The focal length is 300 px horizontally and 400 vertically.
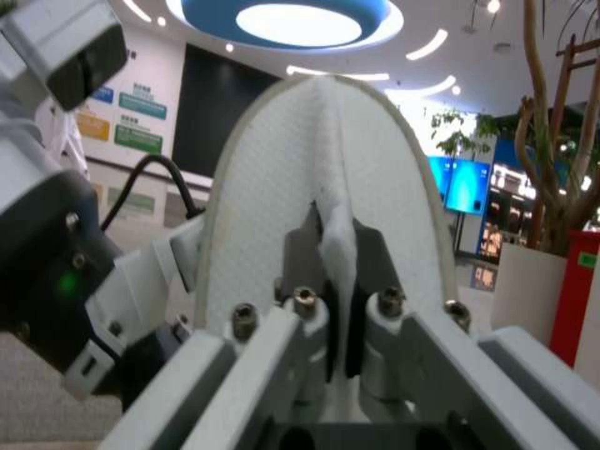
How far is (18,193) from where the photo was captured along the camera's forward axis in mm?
126

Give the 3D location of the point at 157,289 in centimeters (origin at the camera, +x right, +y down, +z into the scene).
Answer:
(-7.3, 2.5, 15.3)

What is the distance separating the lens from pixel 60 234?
134 mm

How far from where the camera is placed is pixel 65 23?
0.464 feet

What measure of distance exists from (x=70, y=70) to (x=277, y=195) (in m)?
0.107

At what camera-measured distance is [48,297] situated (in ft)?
0.430

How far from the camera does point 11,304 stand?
0.125 metres

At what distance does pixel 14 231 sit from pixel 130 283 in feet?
0.150

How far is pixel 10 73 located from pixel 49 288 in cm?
7.4

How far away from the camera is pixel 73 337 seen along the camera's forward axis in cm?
13.5

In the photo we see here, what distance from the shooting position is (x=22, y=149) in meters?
0.135

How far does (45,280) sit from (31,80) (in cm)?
7.1

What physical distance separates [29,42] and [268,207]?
121 mm

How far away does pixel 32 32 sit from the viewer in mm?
136

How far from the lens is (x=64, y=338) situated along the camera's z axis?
13.4cm

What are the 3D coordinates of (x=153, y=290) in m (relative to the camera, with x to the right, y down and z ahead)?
(-0.074, 0.025, 0.151)

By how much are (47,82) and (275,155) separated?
10.7 centimetres

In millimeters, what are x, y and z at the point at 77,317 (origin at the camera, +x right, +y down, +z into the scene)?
(-102, 32, 136)
